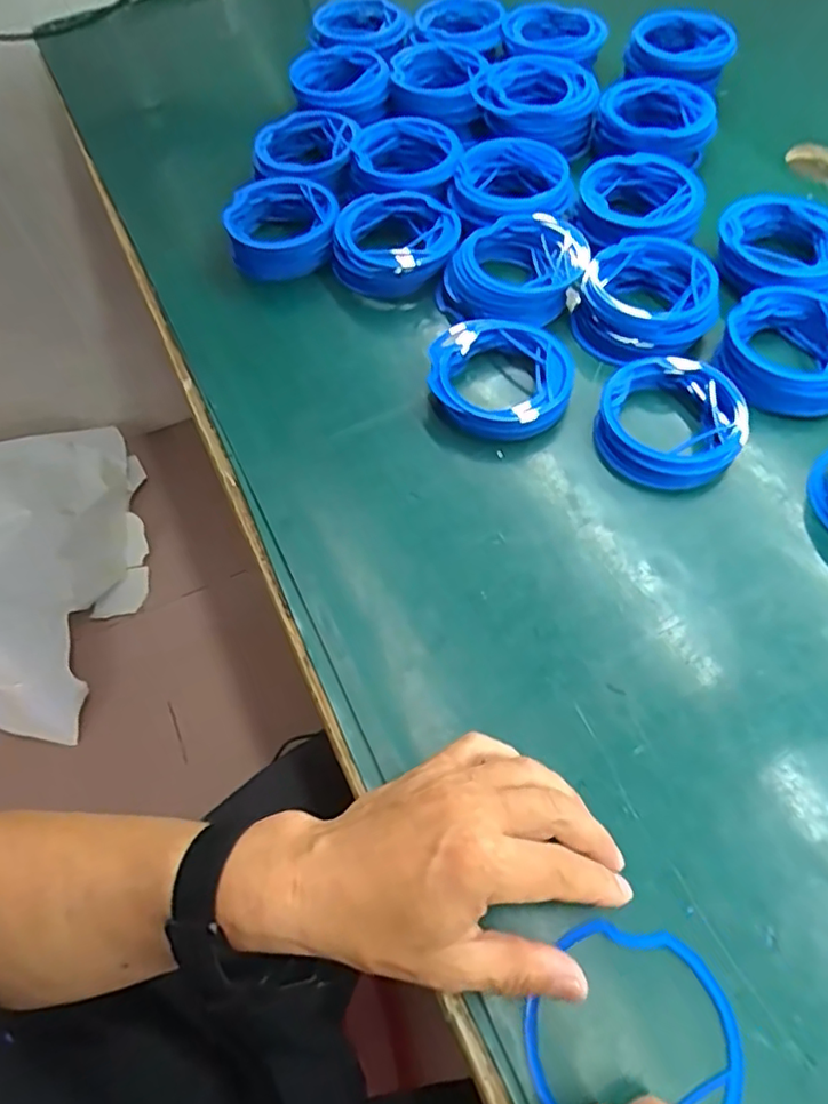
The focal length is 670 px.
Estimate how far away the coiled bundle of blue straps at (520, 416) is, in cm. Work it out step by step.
Opposite edges: (427, 381), (573, 381)
Real size: about 10.8 cm
Size in the image = 573 - 427 = 146 px
Distance from the camera = focal length * real size / size in the image = 670 * 10.8 / 146 = 49.6 cm
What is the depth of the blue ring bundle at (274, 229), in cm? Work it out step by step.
Opposite edges: (222, 214), (338, 214)
Real size: about 10.0 cm
Size in the image = 338 - 222 = 116 px
Distance from the camera = focal length * real size / size in the image = 670 * 10.0 / 116 = 57.8 cm
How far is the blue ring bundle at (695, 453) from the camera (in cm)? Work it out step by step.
Opposite edges: (593, 426), (748, 426)
Real size: about 10.9 cm
Size in the image = 748 - 593 = 155 px
Distance from the camera = focal length * real size / size in the image = 670 * 10.9 / 155 = 47.1 cm
